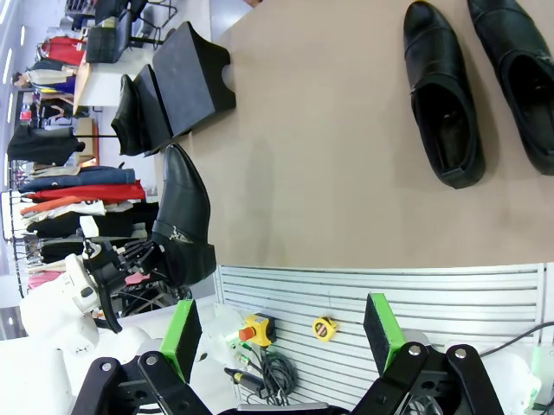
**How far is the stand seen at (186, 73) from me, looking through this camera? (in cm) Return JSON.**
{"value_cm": 68.7}

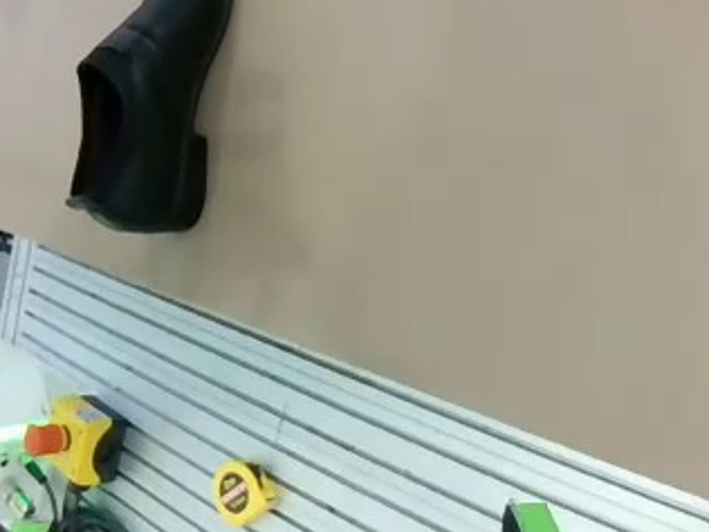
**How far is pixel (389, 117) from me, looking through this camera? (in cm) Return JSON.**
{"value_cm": 52.0}

